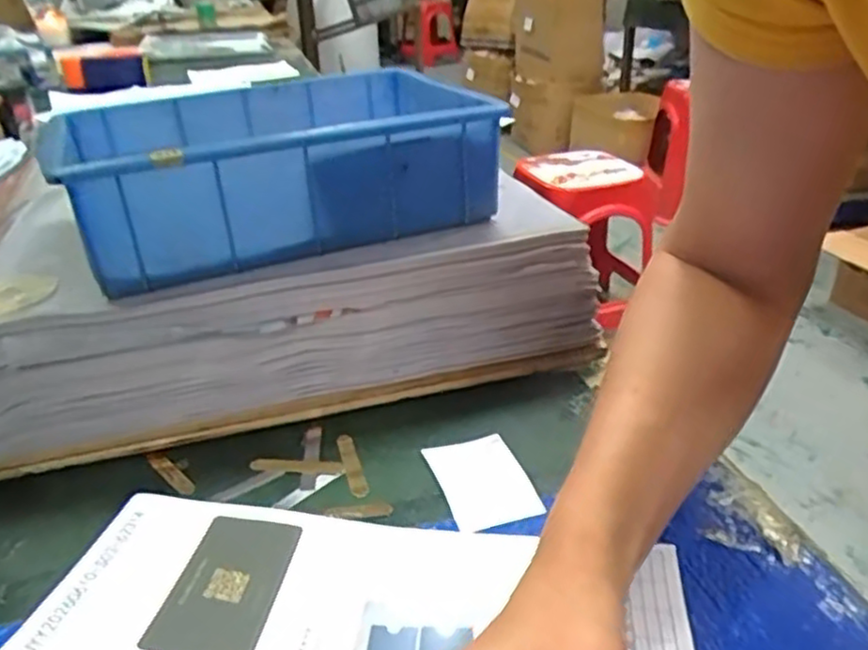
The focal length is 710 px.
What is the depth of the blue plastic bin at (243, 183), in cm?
52.7
